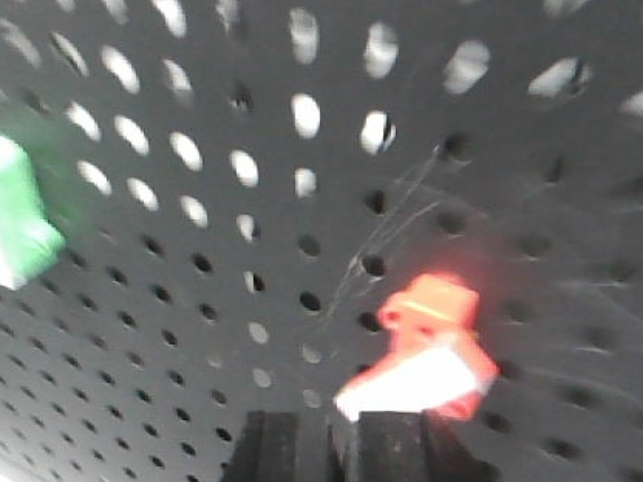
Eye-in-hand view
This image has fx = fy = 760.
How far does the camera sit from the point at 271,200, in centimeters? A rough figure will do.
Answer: Maybe 18 centimeters.
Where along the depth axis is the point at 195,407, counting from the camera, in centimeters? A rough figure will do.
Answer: I'd say 24 centimeters.
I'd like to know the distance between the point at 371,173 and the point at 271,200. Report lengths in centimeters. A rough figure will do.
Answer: approx 3 centimeters
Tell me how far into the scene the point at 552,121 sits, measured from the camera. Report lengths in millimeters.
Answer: Approximately 141 millimeters.
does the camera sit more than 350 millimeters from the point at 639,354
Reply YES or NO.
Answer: NO.
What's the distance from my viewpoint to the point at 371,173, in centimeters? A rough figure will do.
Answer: Roughly 17 centimeters.
